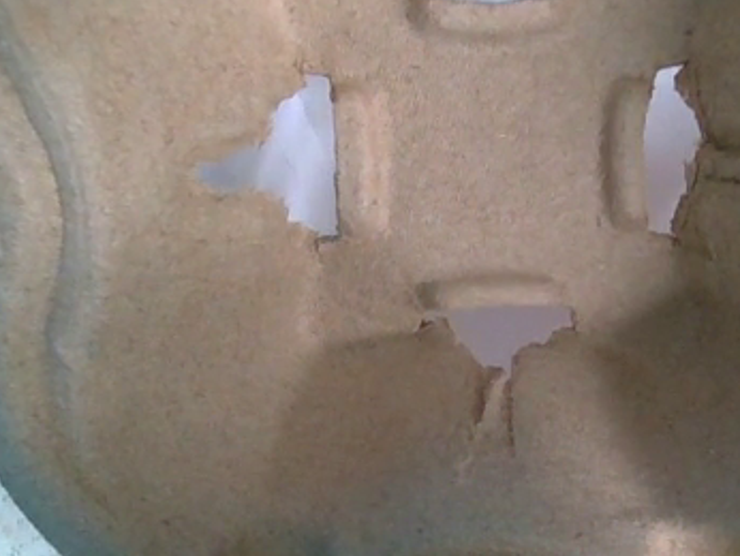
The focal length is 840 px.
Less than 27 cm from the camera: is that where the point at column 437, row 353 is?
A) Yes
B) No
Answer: A
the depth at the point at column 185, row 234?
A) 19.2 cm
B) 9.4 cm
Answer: B
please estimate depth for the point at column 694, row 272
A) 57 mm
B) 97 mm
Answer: B
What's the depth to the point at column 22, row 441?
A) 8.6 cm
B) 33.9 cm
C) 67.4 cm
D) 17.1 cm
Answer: A
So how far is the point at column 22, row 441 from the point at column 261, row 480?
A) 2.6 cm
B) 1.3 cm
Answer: A
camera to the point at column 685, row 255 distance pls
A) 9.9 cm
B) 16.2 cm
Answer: A
